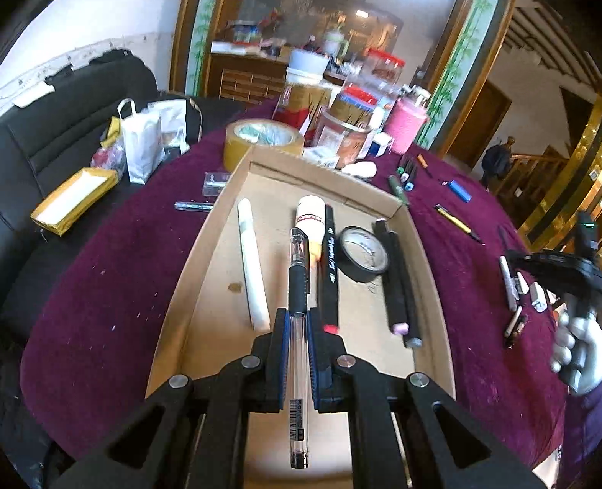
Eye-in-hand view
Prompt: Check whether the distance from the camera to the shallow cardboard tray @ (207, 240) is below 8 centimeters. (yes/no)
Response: No.

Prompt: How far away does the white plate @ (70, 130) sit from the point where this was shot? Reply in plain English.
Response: There isn't a white plate in this view.

